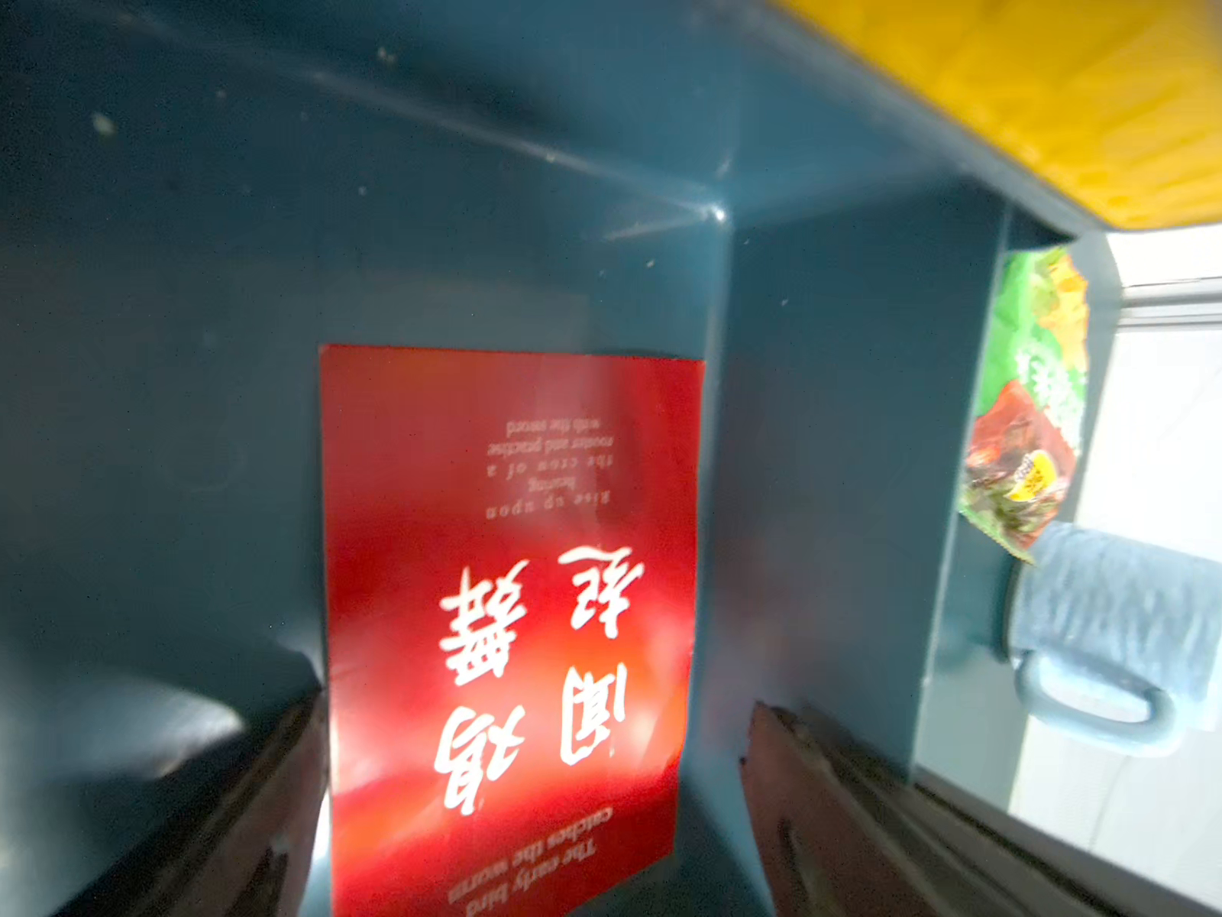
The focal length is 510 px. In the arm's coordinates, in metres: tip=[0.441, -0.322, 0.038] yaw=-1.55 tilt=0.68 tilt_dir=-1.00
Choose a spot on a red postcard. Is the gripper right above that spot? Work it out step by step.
Red postcard: pixel (509, 594)
Going straight down, the gripper lands at: (500, 698)
Error right in the picture ≈ 0.001 m
Error up in the picture ≈ 0.021 m
Picture right, in the arm's axes = (cos(yaw), sin(yaw)) = (cos(-1.55), sin(-1.55)) = (0.021, -1.000)
Picture up, in the arm's axes = (-sin(yaw), cos(yaw)) = (1.000, 0.021)
Move = error right * picture right + error up * picture up = 0.001 * (0.021, -1.000) + 0.021 * (1.000, 0.021) = (0.021, -0.001) m
Target = tip + move = (0.441, -0.322) + (0.021, -0.001) = (0.462, -0.323) m
Length of the move = sqrt(0.021^2 + (-0.001)^2) = 0.021 m
Lined up (within 0.02 m)? 0.021 >= 0.02, so no
